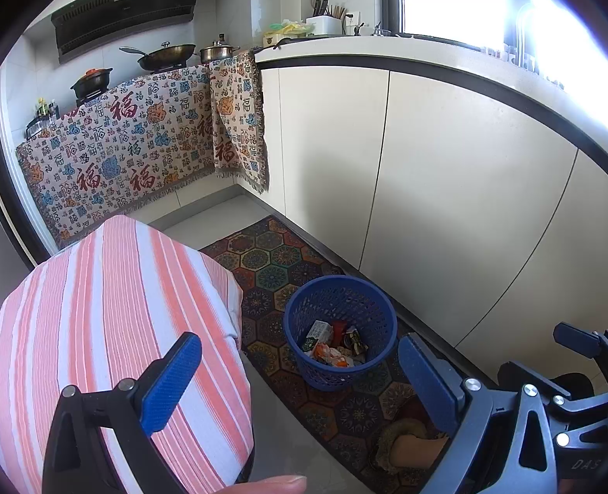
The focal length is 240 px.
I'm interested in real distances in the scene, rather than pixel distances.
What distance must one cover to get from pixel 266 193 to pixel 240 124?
34.1cm

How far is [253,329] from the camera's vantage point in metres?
0.75

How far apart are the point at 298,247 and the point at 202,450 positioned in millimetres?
922

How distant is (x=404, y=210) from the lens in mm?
559

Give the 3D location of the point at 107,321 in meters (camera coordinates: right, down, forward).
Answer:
(-0.271, 0.097, 0.233)

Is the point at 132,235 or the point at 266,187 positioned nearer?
the point at 132,235

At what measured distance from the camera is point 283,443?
0.49 meters

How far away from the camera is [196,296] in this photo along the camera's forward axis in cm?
27.3

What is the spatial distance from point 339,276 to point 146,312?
1.441 ft

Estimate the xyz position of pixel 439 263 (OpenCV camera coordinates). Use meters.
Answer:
(0.343, 0.036, 0.533)

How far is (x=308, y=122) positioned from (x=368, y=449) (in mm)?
975

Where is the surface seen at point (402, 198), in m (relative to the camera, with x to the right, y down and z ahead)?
(0.243, -0.122, 0.548)

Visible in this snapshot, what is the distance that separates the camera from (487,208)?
378 millimetres

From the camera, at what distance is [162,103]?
756mm

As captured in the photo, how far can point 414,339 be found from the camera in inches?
3.55

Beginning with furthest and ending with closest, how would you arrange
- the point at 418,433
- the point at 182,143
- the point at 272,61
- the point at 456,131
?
the point at 182,143
the point at 272,61
the point at 418,433
the point at 456,131

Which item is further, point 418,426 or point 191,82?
point 191,82

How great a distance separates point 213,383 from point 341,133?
2.056 ft

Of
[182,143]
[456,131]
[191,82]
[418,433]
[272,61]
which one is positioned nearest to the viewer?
[456,131]

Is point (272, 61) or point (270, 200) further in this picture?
point (270, 200)

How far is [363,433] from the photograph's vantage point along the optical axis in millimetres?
506

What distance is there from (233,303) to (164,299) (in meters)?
0.13

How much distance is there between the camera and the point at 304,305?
0.59 meters
